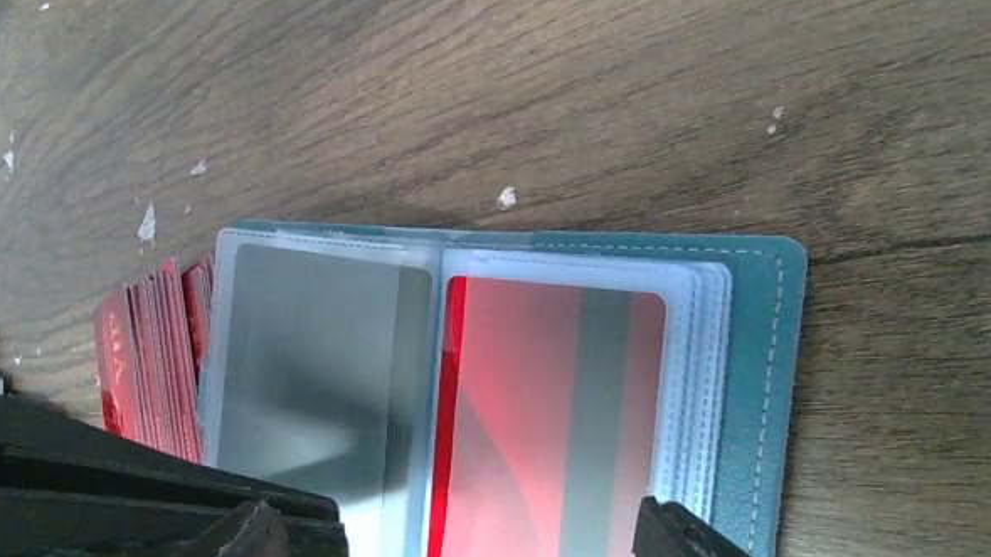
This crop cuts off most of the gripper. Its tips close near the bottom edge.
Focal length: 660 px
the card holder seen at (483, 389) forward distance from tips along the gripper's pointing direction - 2.2 in
